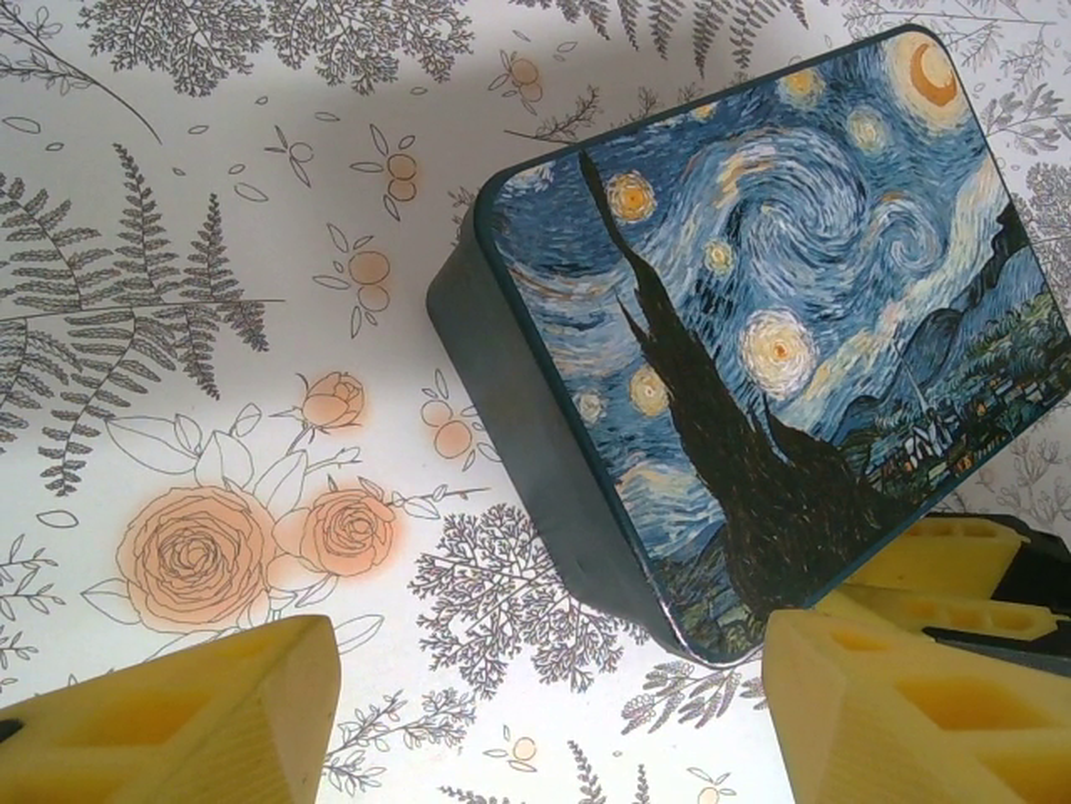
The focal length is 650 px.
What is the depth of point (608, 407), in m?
0.149
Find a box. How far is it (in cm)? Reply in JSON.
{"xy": [787, 320], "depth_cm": 17.0}
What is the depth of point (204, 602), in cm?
18.2
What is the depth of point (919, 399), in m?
0.184
